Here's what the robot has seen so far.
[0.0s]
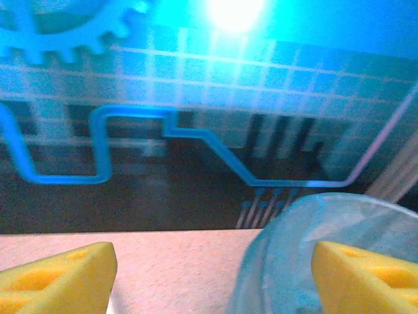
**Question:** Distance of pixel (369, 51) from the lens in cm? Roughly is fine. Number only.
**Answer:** 34

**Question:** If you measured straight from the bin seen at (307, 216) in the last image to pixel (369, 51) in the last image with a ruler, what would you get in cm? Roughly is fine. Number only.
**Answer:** 24

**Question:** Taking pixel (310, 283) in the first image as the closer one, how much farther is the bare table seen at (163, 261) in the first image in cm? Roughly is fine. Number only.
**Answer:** 17

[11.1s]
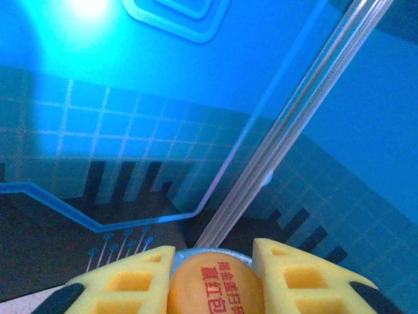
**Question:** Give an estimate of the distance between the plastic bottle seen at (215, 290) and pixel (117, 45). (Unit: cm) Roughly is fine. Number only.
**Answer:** 26

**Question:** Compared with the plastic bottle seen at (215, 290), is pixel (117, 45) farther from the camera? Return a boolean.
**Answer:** True

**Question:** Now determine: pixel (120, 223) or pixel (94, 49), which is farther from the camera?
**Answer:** pixel (120, 223)

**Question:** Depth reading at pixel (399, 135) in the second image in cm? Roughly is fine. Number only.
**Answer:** 36

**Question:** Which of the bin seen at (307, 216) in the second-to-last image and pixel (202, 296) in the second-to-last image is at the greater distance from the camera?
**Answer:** pixel (202, 296) in the second-to-last image

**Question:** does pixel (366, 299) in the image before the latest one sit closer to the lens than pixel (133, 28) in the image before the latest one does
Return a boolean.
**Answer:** True

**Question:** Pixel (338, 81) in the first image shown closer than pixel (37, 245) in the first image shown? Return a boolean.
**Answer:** True

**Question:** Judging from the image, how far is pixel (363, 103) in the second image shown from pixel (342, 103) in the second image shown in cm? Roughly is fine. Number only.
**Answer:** 3

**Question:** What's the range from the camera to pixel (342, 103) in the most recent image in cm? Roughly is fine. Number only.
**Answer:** 42

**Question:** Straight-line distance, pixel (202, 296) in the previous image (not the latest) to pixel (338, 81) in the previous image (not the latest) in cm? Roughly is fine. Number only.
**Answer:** 42

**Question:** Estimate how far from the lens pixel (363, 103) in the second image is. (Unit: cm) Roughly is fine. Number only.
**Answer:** 39

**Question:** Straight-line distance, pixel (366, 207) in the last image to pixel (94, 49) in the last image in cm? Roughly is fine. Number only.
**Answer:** 43

